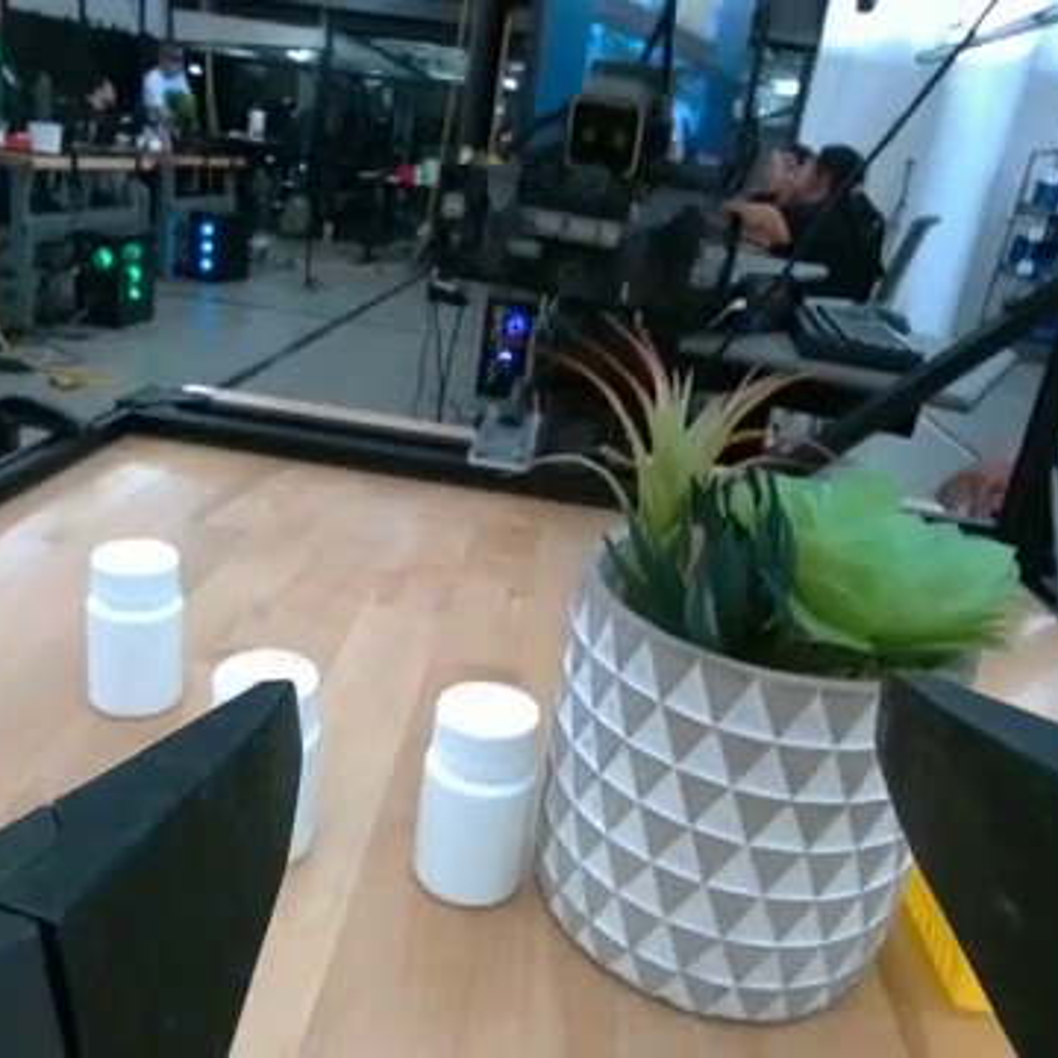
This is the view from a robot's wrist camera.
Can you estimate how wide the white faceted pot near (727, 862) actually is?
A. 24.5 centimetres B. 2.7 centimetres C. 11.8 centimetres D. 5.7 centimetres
C. 11.8 centimetres
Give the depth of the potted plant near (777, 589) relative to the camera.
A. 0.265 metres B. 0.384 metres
A. 0.265 metres
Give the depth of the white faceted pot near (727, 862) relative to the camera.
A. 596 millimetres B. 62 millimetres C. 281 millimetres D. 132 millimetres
C. 281 millimetres
